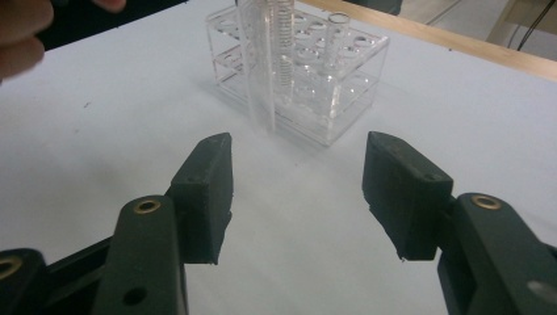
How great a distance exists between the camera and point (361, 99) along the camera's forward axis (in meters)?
0.292

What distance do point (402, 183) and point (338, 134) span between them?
18.4cm

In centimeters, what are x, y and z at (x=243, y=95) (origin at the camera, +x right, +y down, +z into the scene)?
(-3.7, -6.8, 31.1)

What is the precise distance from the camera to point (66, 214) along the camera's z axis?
0.214m

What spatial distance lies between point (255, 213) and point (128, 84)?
0.750ft

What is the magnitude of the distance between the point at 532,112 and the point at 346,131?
0.639ft

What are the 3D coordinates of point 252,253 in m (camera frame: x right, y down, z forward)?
(-0.017, 0.066, 0.194)

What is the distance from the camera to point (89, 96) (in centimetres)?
31.1

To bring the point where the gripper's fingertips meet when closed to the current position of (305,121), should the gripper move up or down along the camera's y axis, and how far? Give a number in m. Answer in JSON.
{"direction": "up", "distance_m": 0.040}

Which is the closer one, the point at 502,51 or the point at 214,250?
the point at 214,250

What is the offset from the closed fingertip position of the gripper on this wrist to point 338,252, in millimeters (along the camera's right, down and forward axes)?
(32, 58, 81)

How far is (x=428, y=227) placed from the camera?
7.8 cm

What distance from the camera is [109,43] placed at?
390 mm

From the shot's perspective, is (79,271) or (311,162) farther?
(311,162)

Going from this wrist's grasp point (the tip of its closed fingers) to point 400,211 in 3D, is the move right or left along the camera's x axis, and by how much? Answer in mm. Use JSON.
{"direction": "right", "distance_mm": 26}

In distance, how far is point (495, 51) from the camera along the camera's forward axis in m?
0.405

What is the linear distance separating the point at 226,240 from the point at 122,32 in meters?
0.375

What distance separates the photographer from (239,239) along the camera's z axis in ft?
0.658

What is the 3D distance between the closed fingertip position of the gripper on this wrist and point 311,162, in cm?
13.7

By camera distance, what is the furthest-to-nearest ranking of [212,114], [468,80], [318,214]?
[468,80] > [212,114] > [318,214]

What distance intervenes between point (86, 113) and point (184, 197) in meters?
0.284

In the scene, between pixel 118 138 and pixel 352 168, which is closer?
pixel 352 168

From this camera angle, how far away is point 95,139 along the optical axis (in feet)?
0.875

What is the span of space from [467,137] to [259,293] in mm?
232

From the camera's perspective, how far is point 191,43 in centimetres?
38.8

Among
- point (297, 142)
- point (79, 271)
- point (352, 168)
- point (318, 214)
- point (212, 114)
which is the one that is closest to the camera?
point (79, 271)

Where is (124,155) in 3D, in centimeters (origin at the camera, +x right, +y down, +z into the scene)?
(-13.7, -0.2, 25.3)
